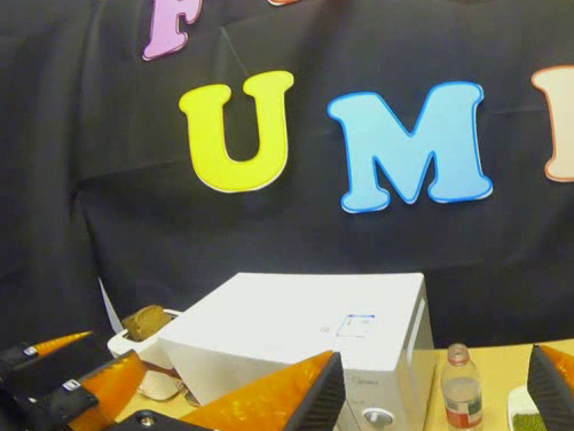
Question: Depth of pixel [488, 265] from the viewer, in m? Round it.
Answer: 0.74 meters

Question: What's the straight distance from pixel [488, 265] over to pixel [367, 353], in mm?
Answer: 485 millimeters

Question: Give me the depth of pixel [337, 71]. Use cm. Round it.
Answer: 80 centimeters

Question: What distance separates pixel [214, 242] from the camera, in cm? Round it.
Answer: 101 centimeters

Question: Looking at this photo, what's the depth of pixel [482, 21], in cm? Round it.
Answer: 64 centimeters

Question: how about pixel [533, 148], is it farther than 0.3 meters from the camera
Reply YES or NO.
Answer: YES

